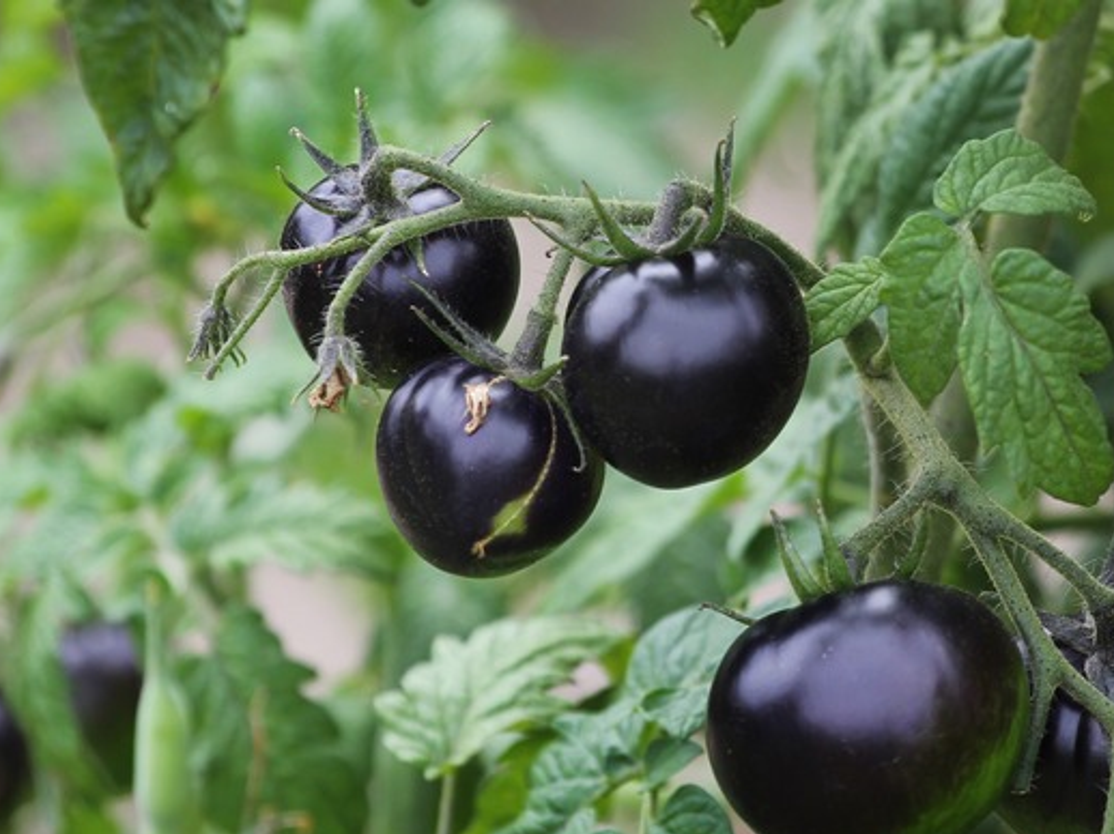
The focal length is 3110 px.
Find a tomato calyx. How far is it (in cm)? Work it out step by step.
Position in the image: (366, 181)
Endpoints: (293, 194), (482, 132)
Size in the image = sqrt((482 - 293)^2 + (194 - 132)^2) = 199 px
True size ≈ 3.9 cm
Distance = focal length * true size / size in the image = 3110 * 3.9 / 199 = 60.9 cm
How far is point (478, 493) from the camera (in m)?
0.590
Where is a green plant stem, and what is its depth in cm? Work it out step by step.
Position in the image: (422, 224)
Endpoints: (211, 293), (779, 237)
Size in the image = sqrt((779 - 211)^2 + (293 - 237)^2) = 571 px
True size ≈ 10.9 cm
Distance = focal length * true size / size in the image = 3110 * 10.9 / 571 = 59.4 cm
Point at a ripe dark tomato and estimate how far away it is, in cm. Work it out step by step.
Position in the image: (869, 723)
Endpoints: (715, 770), (1024, 676)
Size in the image = sqrt((1024 - 715)^2 + (770 - 676)^2) = 323 px
True size ≈ 6.1 cm
Distance = focal length * true size / size in the image = 3110 * 6.1 / 323 = 58.7 cm
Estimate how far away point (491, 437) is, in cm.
58.8
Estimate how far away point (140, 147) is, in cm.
72.8
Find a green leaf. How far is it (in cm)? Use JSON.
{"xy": [274, 764], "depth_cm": 82.1}
